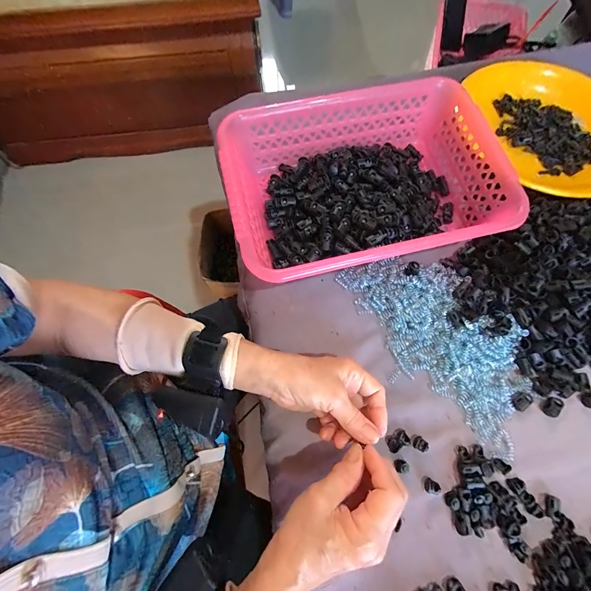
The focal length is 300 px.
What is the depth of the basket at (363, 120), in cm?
36.3
